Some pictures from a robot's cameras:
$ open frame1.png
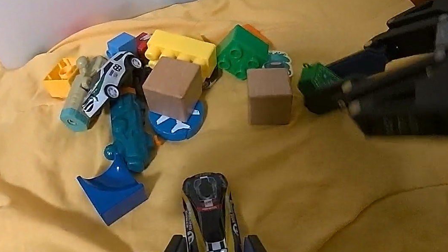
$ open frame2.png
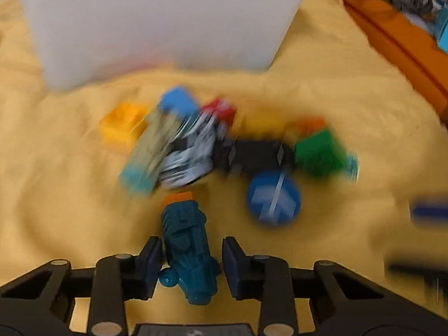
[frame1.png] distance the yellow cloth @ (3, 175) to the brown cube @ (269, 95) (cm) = 19.8
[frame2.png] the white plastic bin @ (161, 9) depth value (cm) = 19.6
